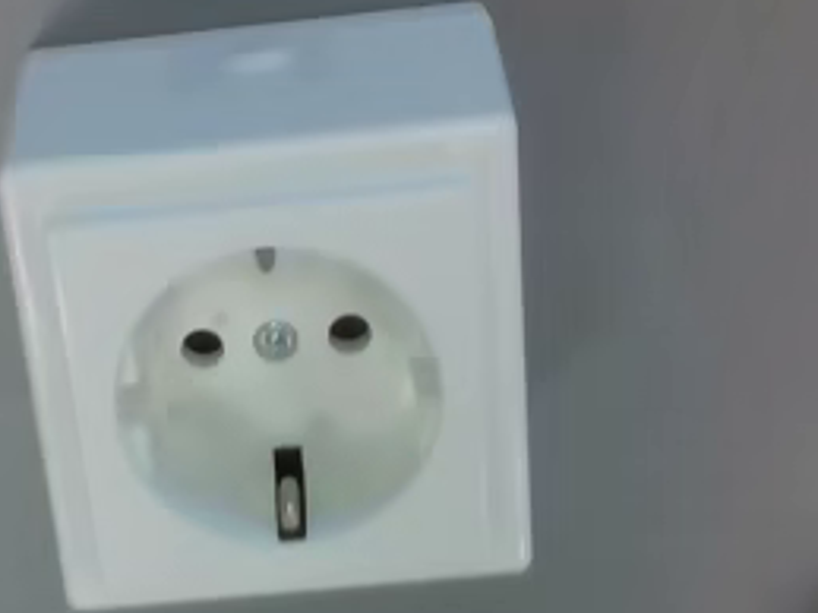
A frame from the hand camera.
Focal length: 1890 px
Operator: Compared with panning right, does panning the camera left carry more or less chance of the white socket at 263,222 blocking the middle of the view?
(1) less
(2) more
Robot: (2)
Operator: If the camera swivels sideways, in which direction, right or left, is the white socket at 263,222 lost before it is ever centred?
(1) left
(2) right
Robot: (2)
